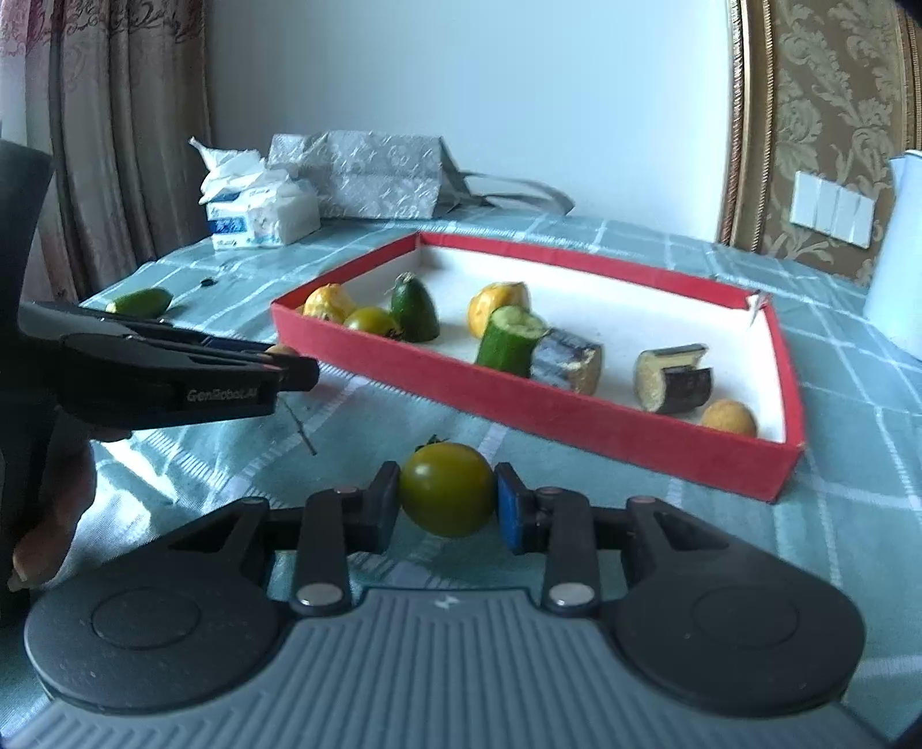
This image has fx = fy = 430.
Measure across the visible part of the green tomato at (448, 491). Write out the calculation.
Real size ≈ 3.0 cm
Edges: (448, 442), (448, 537)
Size in pixels = 537 - 442 = 95 px
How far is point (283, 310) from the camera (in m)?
0.258
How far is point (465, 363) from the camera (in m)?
0.202
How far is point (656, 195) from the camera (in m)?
0.649
